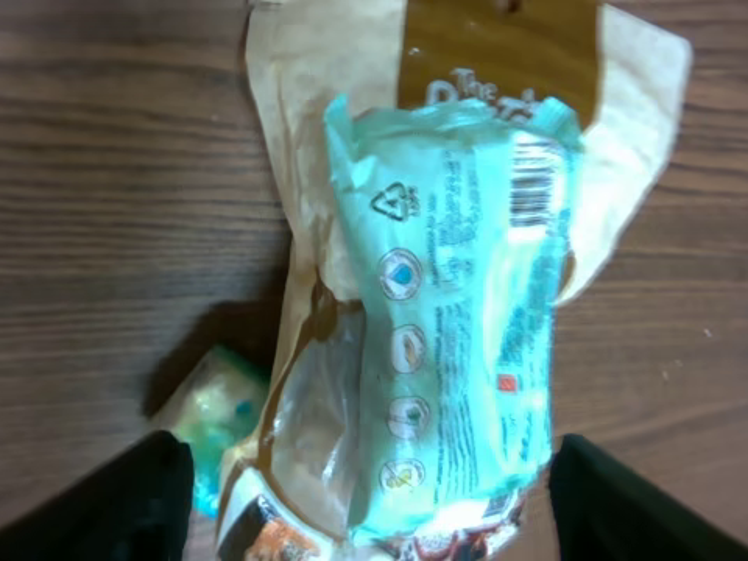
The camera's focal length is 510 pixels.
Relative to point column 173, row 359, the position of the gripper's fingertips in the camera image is lower.
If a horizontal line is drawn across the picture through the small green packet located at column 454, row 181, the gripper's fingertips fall below it.
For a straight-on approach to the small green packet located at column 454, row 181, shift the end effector 2.4 centimeters to the right and 3.9 centimeters up.
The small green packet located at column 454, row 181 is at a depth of 12.7 centimeters.
